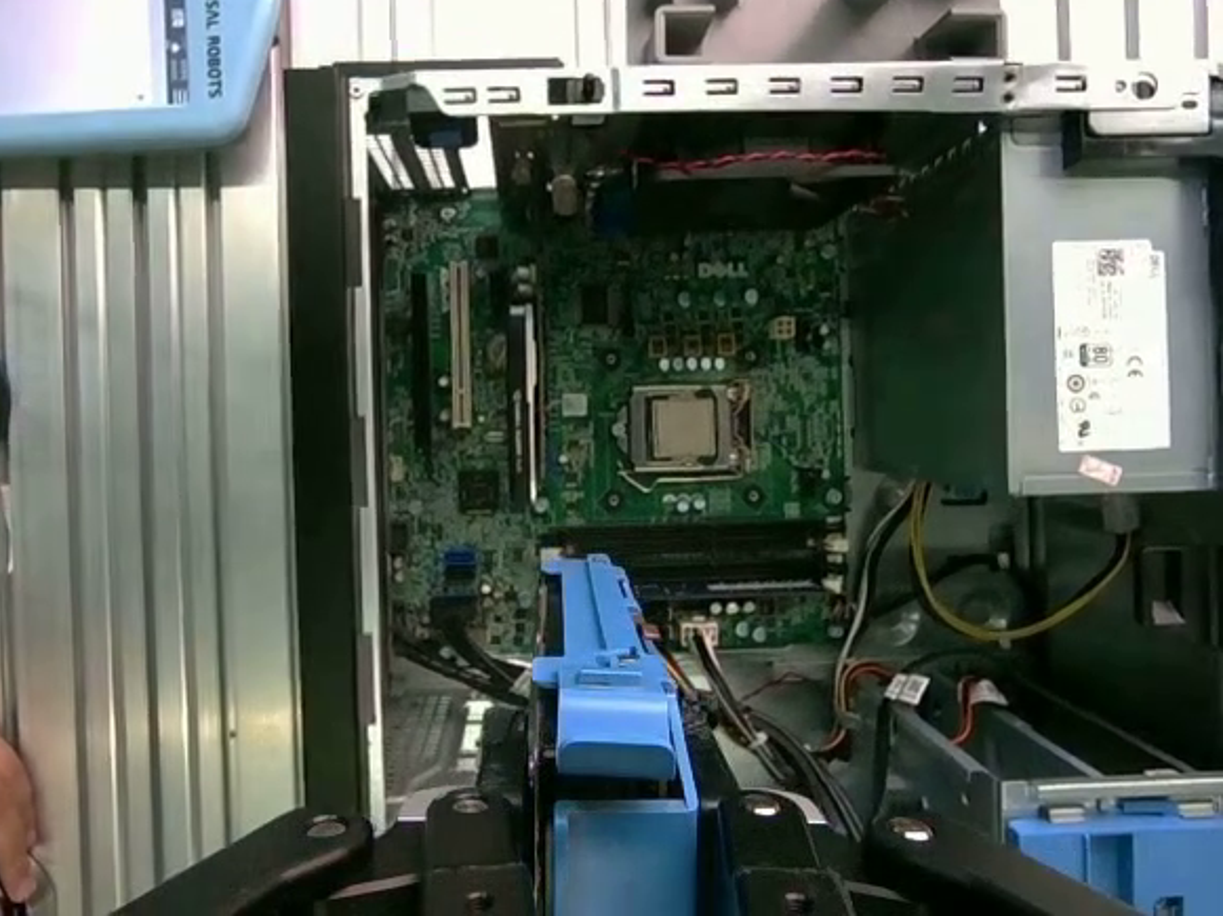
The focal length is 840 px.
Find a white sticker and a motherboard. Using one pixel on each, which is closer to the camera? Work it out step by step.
White sticker: pixel (1112, 384), depth ≈ 30.5 cm
Motherboard: pixel (622, 394), depth ≈ 44.2 cm
Compare the depths: 30.5 < 44.2
Answer: white sticker
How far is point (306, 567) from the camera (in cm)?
28.3
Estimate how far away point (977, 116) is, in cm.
29.8
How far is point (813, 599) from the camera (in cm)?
44.7
